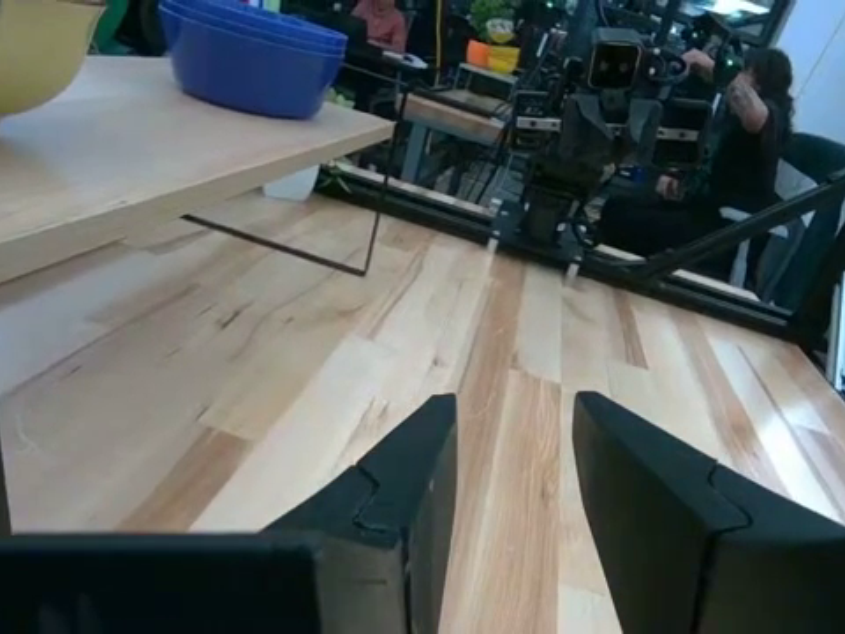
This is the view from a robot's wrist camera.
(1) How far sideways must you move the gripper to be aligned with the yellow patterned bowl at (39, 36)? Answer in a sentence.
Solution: Centering the tool tip on the yellow patterned bowl at (39, 36) calls for a sideways translation of 15.0 cm to the left.
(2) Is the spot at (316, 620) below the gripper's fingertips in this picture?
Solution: Yes.
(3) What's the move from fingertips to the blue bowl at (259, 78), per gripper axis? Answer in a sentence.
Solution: The fingertips will meet the blue bowl at (259, 78) after a gripper-frame move of 14.2 cm to the left, 7.8 cm up and 28.9 cm forward.
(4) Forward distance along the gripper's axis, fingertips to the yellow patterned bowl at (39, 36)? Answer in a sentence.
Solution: The fingertips would draw level with the yellow patterned bowl at (39, 36) after a forward move of 10.7 cm.
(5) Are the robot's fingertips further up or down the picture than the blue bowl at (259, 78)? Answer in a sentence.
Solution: The robot's fingertips are further down in the picture.
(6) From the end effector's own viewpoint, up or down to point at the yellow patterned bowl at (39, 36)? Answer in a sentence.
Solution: In the wrist camera frame, the gripper points at the yellow patterned bowl at (39, 36) by going up.
